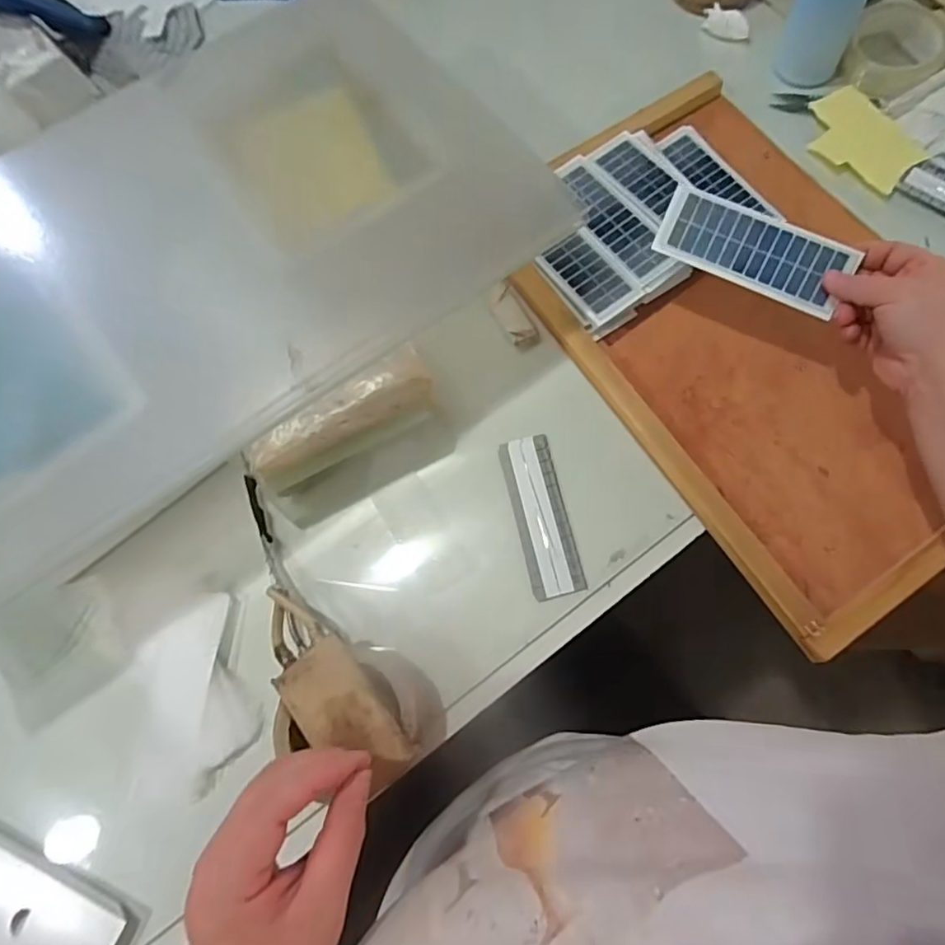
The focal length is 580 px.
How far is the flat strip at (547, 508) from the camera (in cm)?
46.2
